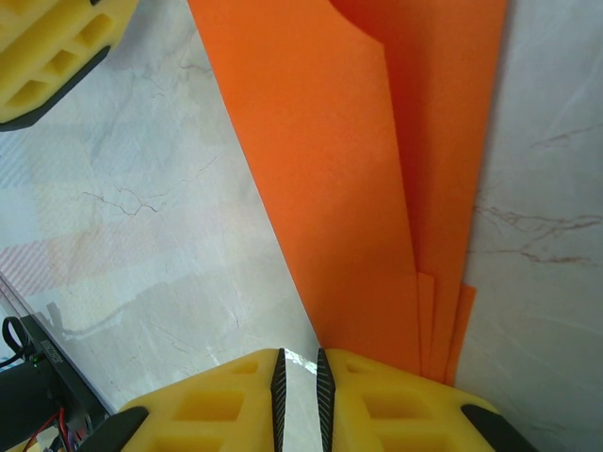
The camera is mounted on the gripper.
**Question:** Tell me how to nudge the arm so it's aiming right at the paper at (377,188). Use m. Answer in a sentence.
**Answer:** Shift it 0.014 meters right and 0.047 meters up.

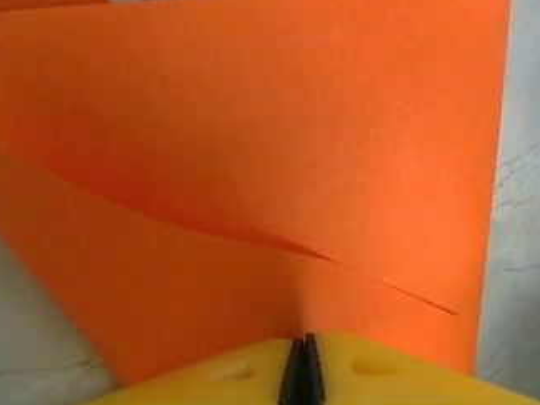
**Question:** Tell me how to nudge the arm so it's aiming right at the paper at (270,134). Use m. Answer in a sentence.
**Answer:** Shift it 0.004 meters left and 0.036 meters up.

